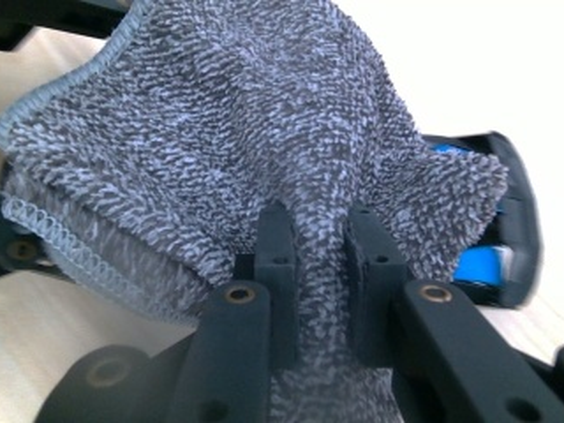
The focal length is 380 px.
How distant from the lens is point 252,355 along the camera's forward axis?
54mm

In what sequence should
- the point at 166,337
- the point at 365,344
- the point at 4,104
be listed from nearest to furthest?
the point at 365,344 < the point at 166,337 < the point at 4,104

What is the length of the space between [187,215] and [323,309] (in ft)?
0.12

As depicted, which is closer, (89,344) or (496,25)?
(89,344)

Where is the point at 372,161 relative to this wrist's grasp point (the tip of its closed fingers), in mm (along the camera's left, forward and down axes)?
(-18, -3, -21)

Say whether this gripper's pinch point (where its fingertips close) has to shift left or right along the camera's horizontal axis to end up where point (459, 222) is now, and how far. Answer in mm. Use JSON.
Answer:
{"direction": "right", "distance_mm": 35}

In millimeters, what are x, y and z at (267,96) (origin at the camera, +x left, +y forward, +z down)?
(4, 98, -30)

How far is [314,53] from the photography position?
10.8 centimetres

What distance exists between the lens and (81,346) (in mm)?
130

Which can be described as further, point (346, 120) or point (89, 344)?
point (89, 344)

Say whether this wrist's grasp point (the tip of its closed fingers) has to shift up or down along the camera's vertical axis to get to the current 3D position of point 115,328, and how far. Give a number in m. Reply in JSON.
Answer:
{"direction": "down", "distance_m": 0.035}

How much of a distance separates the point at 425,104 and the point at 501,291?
101mm

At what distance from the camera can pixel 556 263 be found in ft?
0.56

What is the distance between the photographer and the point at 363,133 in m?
0.11

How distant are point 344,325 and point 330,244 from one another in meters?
0.02

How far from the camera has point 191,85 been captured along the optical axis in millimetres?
100

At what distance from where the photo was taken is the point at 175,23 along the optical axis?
3.87 inches

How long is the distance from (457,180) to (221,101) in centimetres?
6.3

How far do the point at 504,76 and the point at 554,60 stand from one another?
0.126 feet

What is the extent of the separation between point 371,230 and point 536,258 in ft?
0.28

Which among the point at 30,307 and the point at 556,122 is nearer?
the point at 30,307

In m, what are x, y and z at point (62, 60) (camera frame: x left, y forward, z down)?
(0.098, 0.168, -0.067)

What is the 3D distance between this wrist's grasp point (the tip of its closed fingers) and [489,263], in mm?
67

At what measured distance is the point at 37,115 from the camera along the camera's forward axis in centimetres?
8.4

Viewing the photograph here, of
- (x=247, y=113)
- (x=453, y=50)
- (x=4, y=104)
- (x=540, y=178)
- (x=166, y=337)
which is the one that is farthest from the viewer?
(x=453, y=50)

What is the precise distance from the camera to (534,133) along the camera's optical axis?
0.19m

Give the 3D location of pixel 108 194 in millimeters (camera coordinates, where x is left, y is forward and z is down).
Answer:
(38, 84, -4)
